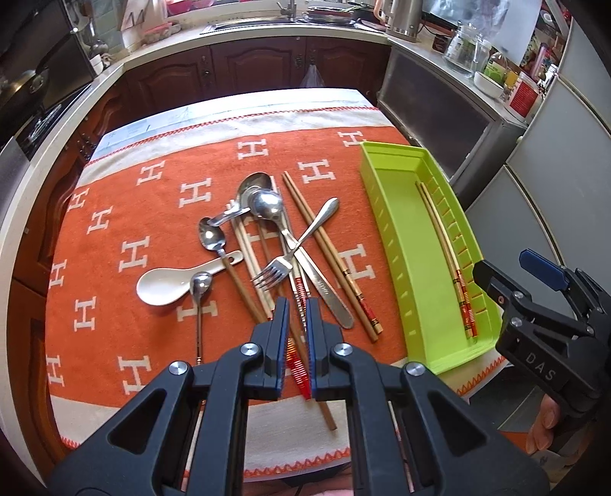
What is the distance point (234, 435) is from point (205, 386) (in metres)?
0.024

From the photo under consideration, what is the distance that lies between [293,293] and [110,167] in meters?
0.419

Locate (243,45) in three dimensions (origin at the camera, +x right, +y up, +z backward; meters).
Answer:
(-0.207, 0.728, -0.638)

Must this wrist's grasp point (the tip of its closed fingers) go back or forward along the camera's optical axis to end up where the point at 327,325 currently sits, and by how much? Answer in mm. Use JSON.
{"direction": "back", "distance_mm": 33}

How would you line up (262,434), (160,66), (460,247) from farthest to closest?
(160,66)
(460,247)
(262,434)

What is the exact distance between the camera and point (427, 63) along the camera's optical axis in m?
0.555

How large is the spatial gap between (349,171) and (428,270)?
0.597 ft

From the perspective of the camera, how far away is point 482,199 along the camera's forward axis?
1.834 ft

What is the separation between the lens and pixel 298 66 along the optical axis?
77.2 centimetres

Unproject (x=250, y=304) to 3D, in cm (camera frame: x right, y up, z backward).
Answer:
(-4.8, -6.4, -22.5)

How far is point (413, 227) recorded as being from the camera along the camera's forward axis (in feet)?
0.953

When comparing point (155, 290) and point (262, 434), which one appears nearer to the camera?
point (262, 434)

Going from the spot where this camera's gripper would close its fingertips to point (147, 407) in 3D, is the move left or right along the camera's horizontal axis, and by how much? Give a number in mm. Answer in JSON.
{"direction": "left", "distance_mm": 46}

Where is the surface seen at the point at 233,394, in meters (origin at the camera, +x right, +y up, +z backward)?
(-0.019, -0.046, -0.057)

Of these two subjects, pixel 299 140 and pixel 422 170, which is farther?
pixel 299 140

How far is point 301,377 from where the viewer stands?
192 mm

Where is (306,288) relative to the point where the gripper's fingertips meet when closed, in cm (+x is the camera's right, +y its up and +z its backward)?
(0.8, -1.5, -10.8)

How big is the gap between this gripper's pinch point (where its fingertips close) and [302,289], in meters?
0.108

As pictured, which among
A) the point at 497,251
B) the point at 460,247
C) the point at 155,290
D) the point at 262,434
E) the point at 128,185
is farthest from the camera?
the point at 497,251

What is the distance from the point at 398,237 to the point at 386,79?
3.240 feet

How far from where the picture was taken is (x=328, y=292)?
0.238m

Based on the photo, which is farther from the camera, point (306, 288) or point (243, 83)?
point (243, 83)

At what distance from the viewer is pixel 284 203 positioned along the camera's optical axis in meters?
0.298

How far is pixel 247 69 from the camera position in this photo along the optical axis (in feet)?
2.403

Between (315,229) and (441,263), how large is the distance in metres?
0.172

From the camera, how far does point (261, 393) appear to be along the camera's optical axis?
67 mm

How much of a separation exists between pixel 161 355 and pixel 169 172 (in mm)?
269
